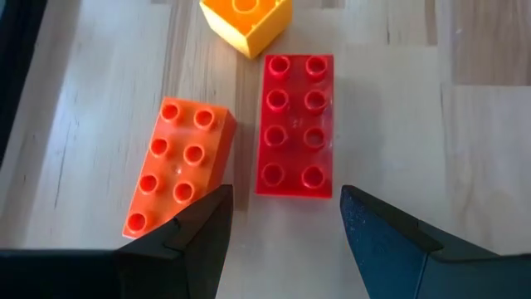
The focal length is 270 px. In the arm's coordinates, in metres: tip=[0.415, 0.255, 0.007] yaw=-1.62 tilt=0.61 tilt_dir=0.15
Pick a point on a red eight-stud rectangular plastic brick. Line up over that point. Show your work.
Red eight-stud rectangular plastic brick: pixel (294, 124)
Going straight down, the gripper lands at: (292, 198)
Error right in the image ~ 0.003 m
Error up in the image ~ 0.030 m
Image right, in the arm's axes = (cos(yaw), sin(yaw)) = (cos(-1.62), sin(-1.62)) = (-0.049, -0.999)
Image up, in the arm's axes = (-sin(yaw), cos(yaw)) = (0.999, -0.049)
Move = error right * image right + error up * image up = 0.003 * (-0.049, -0.999) + 0.030 * (0.999, -0.049) = (0.030, -0.004) m
Target = tip + move = (0.415, 0.255) + (0.030, -0.004) = (0.445, 0.251) m
Length of the move = sqrt(0.030**2 + (-0.004)**2) = 0.030 m
Lined up to begin with (within 0.02 m)? 0.030 >= 0.02, so no
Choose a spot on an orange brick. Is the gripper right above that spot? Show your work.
Orange brick: pixel (178, 167)
Going straight down, the gripper lands at: (292, 198)
Error right in the image ~ -0.047 m
Error up in the image ~ 0.014 m
Image right, in the arm's axes = (cos(yaw), sin(yaw)) = (cos(-1.62), sin(-1.62)) = (-0.049, -0.999)
Image up, in the arm's axes = (-sin(yaw), cos(yaw)) = (0.999, -0.049)
Move = error right * image right + error up * image up = -0.047 * (-0.049, -0.999) + 0.014 * (0.999, -0.049) = (0.016, 0.046) m
Target = tip + move = (0.415, 0.255) + (0.016, 0.046) = (0.431, 0.301) m
Length of the move = sqrt(0.016**2 + 0.046**2) = 0.049 m
Lined up (within 0.02 m)? 0.049 >= 0.02, so no
